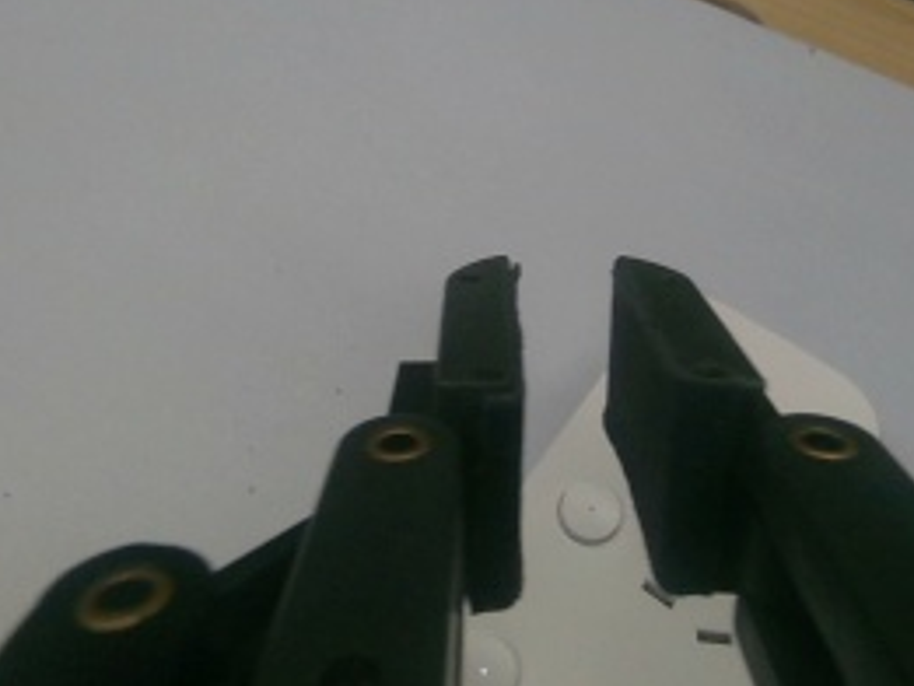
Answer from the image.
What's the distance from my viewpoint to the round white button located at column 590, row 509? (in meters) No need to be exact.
That's 0.17 m.
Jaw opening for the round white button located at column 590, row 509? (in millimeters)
Around 14 mm, I'd say.
